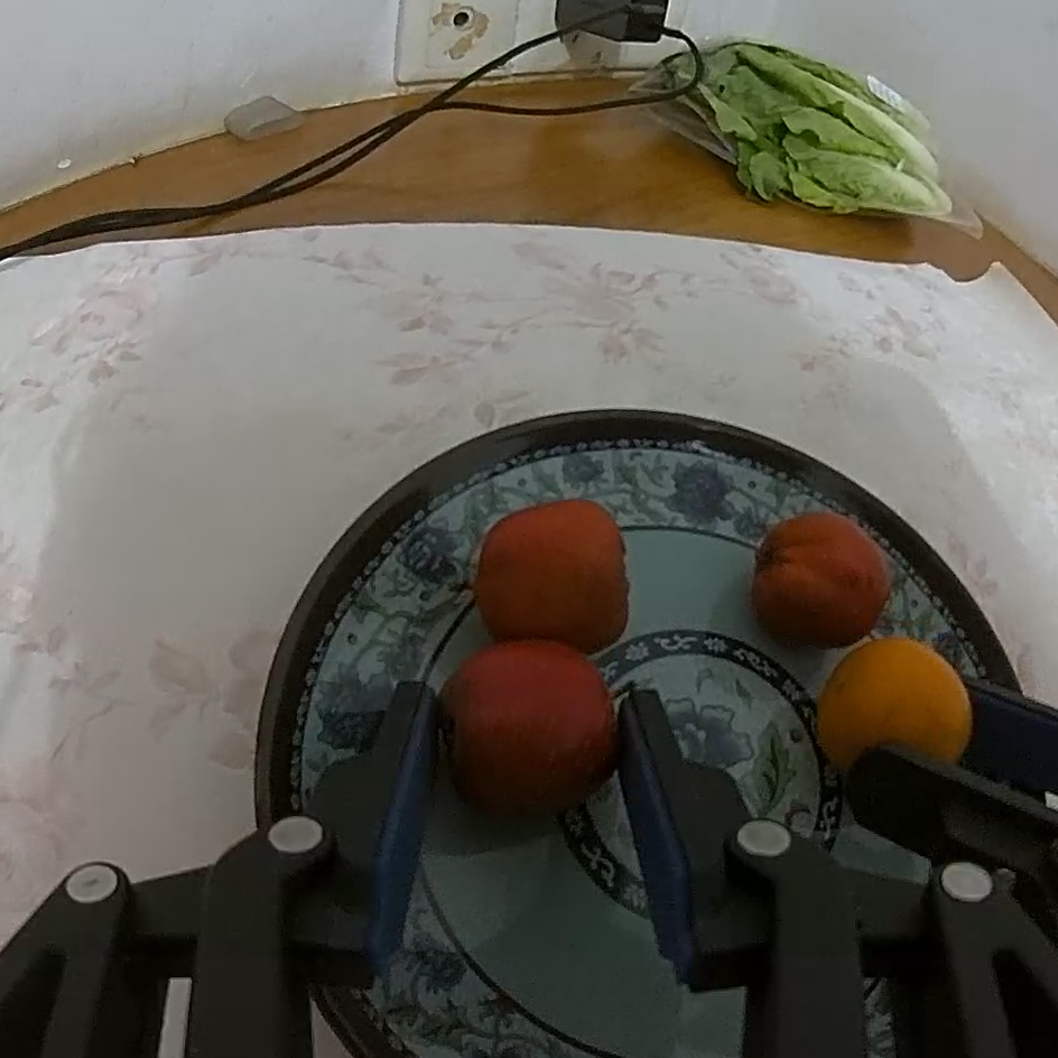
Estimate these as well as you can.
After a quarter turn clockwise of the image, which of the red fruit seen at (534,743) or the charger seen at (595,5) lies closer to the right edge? the charger
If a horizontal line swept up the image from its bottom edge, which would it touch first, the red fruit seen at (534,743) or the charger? the red fruit
